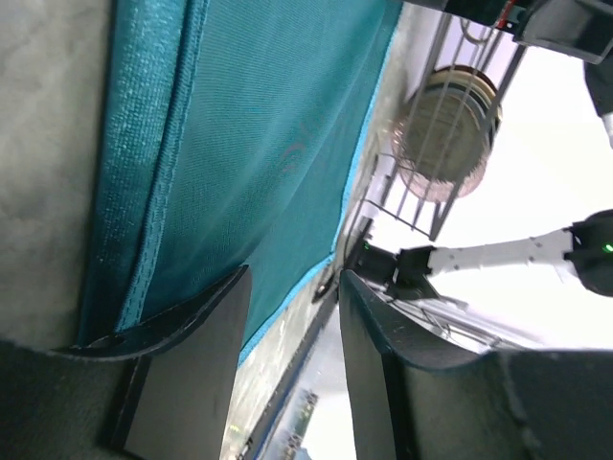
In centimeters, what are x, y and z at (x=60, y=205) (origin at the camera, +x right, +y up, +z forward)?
(-4.1, 0.5, 6.3)

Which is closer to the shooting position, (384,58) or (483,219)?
(384,58)

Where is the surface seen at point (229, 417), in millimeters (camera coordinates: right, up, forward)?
(-46, -113, 229)

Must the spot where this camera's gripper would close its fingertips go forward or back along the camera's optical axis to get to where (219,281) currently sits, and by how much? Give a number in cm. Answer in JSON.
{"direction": "back", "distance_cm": 2.4}

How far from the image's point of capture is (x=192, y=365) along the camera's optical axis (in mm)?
87

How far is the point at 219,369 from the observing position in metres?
0.112

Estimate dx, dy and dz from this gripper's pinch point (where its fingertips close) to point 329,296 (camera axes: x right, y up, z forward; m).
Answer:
(0.040, -0.072, 0.375)

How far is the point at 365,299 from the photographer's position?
0.107 meters

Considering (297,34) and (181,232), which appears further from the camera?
(297,34)

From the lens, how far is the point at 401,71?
421 millimetres

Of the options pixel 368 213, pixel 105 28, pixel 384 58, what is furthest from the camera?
pixel 368 213

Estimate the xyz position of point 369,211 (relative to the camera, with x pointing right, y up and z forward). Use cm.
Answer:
(10.9, 3.6, 63.7)

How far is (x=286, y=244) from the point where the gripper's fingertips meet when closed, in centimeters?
5.5

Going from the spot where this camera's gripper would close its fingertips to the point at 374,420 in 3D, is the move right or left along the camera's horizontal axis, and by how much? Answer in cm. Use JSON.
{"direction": "right", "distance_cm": 2.0}

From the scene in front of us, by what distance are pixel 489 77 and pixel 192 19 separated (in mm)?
575

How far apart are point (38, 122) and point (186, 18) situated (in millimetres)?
30

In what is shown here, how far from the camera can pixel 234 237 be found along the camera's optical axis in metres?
0.131

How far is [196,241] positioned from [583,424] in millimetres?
94

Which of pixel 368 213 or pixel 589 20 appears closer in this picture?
pixel 589 20

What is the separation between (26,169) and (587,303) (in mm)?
1048

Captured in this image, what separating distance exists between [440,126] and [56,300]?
50.9 centimetres

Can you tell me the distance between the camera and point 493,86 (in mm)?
485

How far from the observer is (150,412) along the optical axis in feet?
0.213

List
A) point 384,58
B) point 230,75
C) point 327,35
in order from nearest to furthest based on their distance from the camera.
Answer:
point 230,75
point 327,35
point 384,58

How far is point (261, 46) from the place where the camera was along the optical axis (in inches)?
4.01

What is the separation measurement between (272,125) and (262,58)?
2.6 cm

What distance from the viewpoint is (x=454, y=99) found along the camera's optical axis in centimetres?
47.9
